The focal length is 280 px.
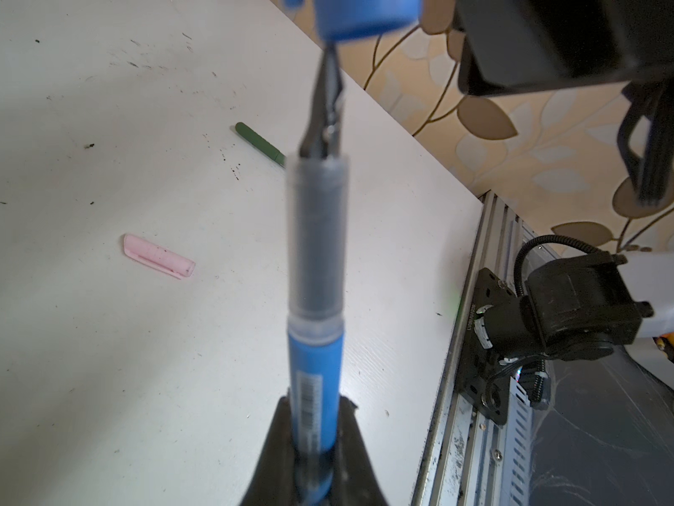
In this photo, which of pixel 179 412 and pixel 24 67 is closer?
pixel 179 412

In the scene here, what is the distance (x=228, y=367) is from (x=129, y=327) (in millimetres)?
81

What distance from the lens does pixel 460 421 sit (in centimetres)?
32.0

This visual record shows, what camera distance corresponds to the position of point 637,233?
21.44 inches

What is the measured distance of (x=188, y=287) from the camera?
0.236 metres

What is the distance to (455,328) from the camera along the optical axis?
383 mm

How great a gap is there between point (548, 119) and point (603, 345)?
1.218ft

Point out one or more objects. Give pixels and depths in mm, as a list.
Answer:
- pink cap (159, 256): 230 mm
- blue pen (315, 380): 57 mm

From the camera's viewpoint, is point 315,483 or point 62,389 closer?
point 315,483

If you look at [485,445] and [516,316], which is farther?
[516,316]

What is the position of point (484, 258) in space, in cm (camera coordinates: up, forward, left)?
(-0.8, 47.9, -23.6)

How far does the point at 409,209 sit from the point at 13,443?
0.446m

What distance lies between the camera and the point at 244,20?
440 mm

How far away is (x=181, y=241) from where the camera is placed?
25.0cm

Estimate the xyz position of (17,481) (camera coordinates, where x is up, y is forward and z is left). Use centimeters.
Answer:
(-12.3, 14.8, 18.5)

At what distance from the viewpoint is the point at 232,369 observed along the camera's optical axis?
0.749 feet

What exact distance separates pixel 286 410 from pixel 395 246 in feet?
1.068

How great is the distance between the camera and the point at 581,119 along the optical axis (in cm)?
48.2
